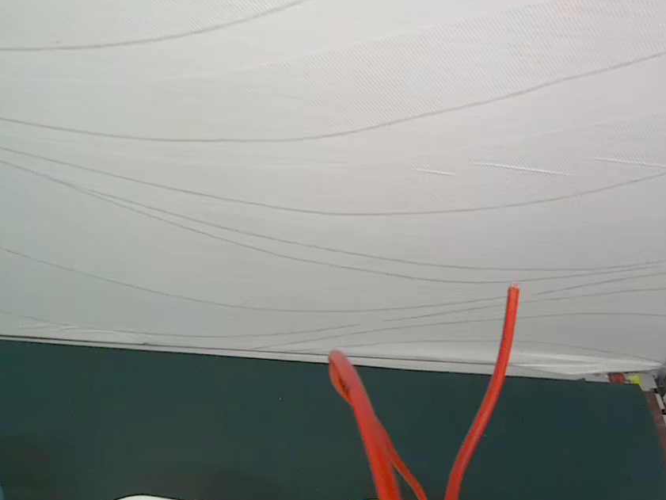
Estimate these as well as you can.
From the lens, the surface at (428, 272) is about 570 mm away.
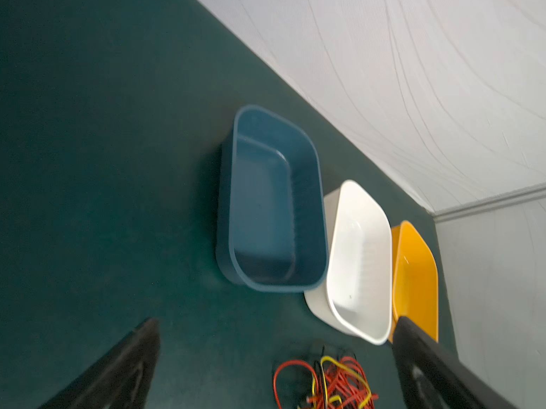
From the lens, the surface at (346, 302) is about 442 mm away.
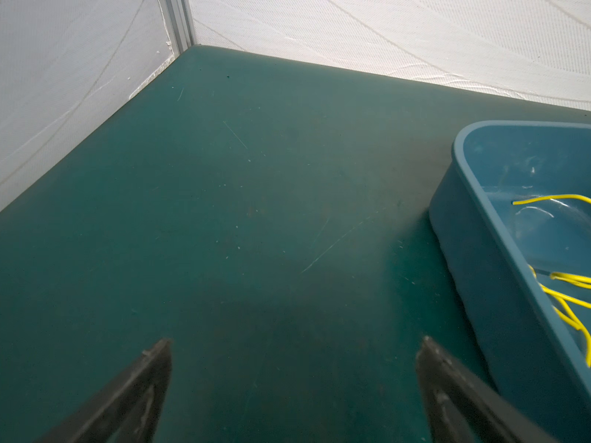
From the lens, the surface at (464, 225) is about 157 mm away.
